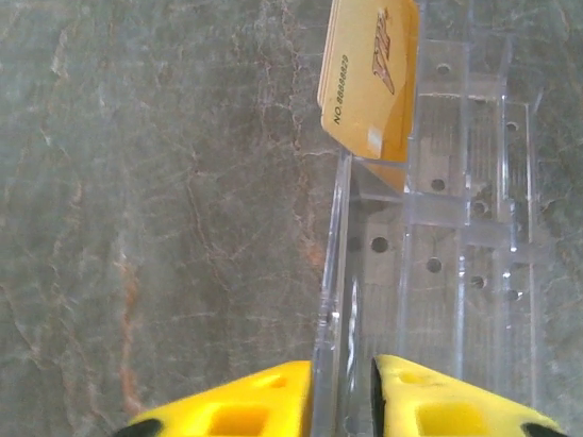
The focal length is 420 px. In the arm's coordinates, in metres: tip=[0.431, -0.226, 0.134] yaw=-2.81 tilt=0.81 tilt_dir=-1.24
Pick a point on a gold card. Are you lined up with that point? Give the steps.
Gold card: pixel (370, 70)
Going straight down, the gripper lands at: (343, 381)
Gap right in the image ≈ 0.012 m
Gap up in the image ≈ 0.099 m
Image right, in the arm's axes = (cos(yaw), sin(yaw)) = (cos(-2.81), sin(-2.81)) = (-0.946, -0.326)
Image up, in the arm's axes = (-sin(yaw), cos(yaw)) = (0.326, -0.946)
Move = gap right · image right + gap up · image up = 0.012 · (-0.946, -0.326) + 0.099 · (0.326, -0.946) = (0.021, -0.098) m
New position = tip + move = (0.431, -0.226) + (0.021, -0.098) = (0.452, -0.324) m
Length of the move = √(0.021² + (-0.098)²) = 0.100 m
Lined up (within 0.02 m)? 0.100 ≥ 0.02, so no
